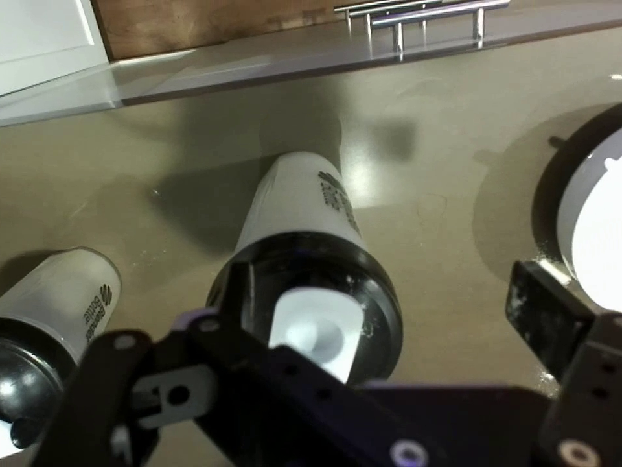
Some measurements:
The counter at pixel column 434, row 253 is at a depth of 43.2 cm.
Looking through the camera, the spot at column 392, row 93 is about 37.3 cm away.
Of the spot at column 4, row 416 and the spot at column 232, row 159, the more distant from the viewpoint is the spot at column 232, row 159.
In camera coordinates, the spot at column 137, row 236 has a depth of 42.2 cm.
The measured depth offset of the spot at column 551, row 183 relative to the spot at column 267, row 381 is 31.8 cm.
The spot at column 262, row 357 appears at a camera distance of 9.6 cm.
